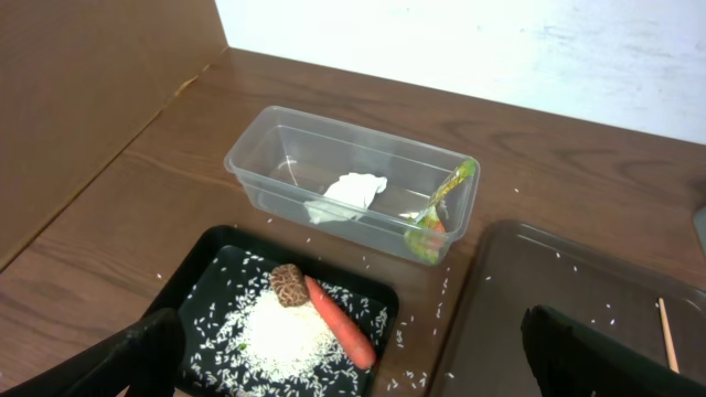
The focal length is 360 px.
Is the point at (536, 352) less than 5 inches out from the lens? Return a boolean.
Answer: True
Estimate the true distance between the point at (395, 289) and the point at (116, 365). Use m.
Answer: Close to 0.416 meters.
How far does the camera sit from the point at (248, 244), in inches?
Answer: I'd estimate 19.2 inches.
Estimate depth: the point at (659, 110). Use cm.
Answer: The camera is 59.2 centimeters from the point at (659, 110).
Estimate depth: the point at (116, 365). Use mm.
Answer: Maybe 69 millimeters.
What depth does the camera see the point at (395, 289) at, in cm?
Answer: That's 46.4 centimeters.
